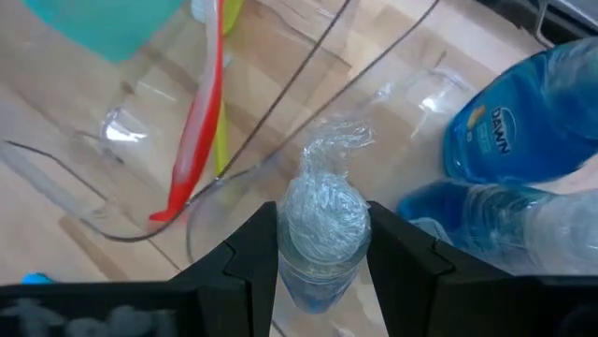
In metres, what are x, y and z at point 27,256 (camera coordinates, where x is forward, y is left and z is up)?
(0.260, 0.234, -0.076)

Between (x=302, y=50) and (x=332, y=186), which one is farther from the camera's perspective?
(x=302, y=50)

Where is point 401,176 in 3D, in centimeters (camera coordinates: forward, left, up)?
(25.7, -8.8, -0.7)

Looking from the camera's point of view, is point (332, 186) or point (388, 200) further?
point (388, 200)

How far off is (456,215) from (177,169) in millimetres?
170

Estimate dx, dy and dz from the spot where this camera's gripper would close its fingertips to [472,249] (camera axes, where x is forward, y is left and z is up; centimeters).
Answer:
(2.1, -6.5, -1.7)

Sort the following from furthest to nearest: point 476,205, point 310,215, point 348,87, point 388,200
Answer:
point 348,87
point 388,200
point 476,205
point 310,215

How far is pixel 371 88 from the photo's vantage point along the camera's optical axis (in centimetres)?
27.6

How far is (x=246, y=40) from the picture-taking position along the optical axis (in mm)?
294

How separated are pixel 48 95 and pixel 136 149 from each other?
11.2cm

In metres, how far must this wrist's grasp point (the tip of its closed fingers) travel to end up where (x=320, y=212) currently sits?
0.012

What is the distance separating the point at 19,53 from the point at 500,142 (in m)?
0.435

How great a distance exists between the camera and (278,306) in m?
0.241

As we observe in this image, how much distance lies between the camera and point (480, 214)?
4.95 inches

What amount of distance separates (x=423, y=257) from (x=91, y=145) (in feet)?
1.009

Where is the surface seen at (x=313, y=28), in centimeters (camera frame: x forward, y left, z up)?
(29.2, -1.5, 13.4)

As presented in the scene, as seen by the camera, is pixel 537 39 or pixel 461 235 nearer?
pixel 461 235

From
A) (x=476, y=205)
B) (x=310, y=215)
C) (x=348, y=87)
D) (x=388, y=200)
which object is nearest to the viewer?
(x=310, y=215)

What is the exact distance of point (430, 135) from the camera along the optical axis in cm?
26.3

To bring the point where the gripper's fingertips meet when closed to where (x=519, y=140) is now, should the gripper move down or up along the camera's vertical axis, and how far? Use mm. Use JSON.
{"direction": "up", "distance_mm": 33}

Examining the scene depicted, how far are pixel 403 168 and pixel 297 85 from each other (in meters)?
0.120

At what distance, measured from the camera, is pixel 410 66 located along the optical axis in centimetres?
27.8

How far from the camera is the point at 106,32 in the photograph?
0.306m

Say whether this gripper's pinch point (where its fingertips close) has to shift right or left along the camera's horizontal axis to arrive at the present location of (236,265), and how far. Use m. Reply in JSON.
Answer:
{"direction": "left", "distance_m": 0.023}

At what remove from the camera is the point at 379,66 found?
0.280 m

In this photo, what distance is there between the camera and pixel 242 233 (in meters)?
0.081

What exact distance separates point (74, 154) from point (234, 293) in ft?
0.994
